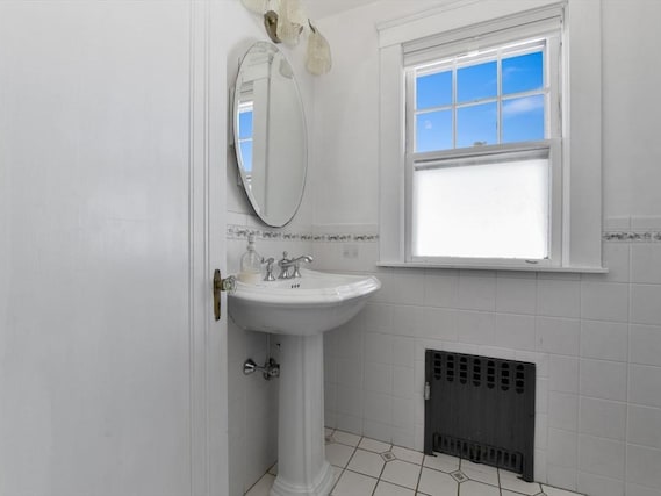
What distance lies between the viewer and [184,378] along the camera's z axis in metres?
0.74

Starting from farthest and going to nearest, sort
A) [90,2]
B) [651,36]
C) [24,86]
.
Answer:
[651,36]
[90,2]
[24,86]

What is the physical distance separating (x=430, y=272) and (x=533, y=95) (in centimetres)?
94

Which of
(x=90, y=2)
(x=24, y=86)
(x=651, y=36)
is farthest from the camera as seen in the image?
(x=651, y=36)

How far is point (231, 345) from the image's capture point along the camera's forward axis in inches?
48.4

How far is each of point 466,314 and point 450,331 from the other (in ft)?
0.38

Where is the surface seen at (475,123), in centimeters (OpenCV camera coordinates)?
(72, -61, 149)

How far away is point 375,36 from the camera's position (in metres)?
1.63

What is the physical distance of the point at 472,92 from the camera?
1.51 m

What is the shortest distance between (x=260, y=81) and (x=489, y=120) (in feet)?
3.57

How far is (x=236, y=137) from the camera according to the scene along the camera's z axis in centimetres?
125

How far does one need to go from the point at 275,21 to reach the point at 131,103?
111cm

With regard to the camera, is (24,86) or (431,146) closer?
(24,86)

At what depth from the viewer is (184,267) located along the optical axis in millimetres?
734

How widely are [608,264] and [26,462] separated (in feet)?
5.81

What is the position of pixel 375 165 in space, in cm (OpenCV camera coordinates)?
(25, -44, 165)

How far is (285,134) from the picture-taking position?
5.05 ft

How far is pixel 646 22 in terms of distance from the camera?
1170 mm

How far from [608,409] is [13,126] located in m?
1.95

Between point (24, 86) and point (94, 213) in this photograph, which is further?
point (94, 213)

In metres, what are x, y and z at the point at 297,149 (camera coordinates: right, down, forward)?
(-0.17, -0.52, 1.62)

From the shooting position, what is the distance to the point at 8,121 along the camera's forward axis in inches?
17.5

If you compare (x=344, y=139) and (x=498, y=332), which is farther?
(x=344, y=139)
